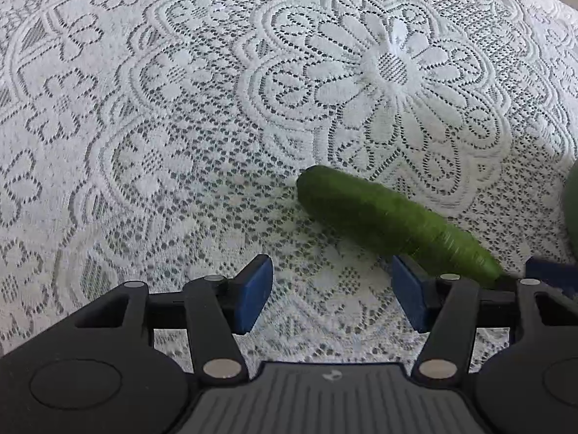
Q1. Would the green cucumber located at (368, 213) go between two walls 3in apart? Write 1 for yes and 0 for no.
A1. 1

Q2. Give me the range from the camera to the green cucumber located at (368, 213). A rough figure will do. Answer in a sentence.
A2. The range from the camera to the green cucumber located at (368, 213) is 21cm.

